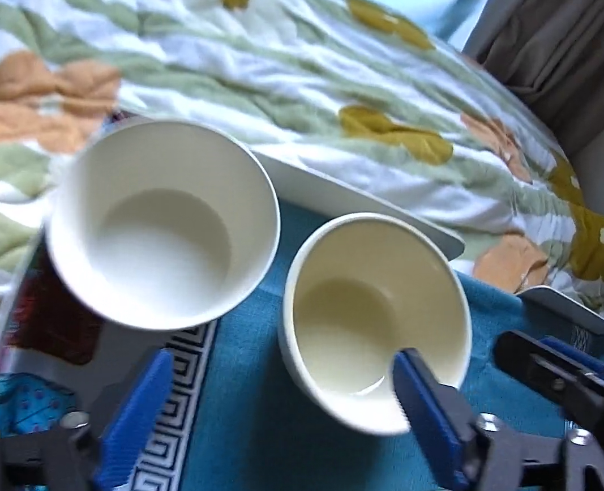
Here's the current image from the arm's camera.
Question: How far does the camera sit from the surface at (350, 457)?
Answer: 18.5cm

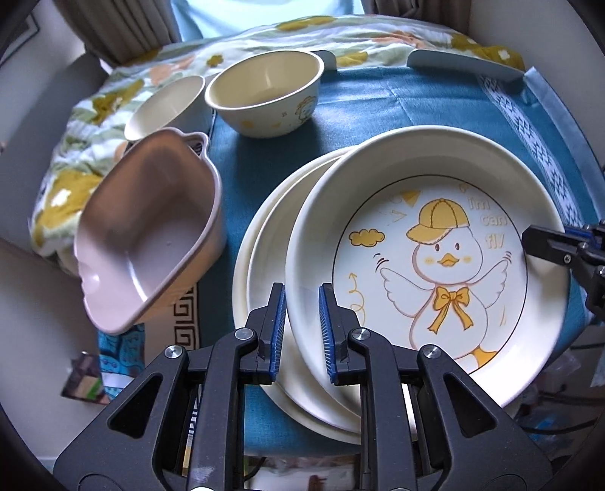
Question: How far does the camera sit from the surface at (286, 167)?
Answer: 20.5cm

